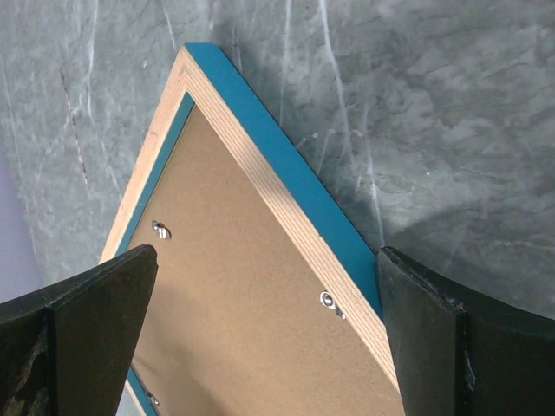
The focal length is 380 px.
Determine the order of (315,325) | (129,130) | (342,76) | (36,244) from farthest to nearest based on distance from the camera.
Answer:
(36,244)
(129,130)
(315,325)
(342,76)

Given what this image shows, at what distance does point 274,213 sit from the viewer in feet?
0.541

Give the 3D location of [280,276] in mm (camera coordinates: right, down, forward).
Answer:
(1, 34, 189)

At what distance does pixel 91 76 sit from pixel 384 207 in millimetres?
255

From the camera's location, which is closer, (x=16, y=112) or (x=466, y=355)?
(x=466, y=355)

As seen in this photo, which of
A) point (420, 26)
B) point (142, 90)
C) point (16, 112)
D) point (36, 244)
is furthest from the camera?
point (36, 244)

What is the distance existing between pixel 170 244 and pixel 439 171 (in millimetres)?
180

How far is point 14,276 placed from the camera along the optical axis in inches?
22.85

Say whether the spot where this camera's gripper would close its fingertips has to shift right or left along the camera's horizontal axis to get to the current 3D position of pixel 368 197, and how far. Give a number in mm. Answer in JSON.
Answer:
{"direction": "right", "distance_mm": 42}

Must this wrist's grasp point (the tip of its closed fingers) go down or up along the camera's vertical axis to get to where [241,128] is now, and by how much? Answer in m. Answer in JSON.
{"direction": "up", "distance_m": 0.053}

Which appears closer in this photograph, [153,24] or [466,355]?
[466,355]

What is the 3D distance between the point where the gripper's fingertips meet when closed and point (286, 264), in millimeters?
36

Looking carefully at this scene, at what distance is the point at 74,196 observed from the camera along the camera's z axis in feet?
1.274

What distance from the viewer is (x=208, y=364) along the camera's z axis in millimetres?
275

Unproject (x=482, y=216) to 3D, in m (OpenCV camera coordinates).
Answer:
(0.069, 0.003, 0.126)

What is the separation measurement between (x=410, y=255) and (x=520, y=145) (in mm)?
55

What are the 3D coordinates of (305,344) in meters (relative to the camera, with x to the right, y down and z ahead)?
(0.014, 0.070, 0.194)

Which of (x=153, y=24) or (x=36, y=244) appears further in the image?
(x=36, y=244)

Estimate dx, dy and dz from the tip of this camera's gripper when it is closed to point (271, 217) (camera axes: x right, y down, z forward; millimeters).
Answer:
(2, -14, 29)

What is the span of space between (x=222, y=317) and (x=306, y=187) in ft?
0.398

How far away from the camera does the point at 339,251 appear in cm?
15.1

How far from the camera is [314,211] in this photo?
0.156 metres

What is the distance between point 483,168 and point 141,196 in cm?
19.8

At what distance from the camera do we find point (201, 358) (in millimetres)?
279

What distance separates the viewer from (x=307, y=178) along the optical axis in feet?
0.535

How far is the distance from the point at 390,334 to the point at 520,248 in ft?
0.167

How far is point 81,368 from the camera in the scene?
0.094 metres
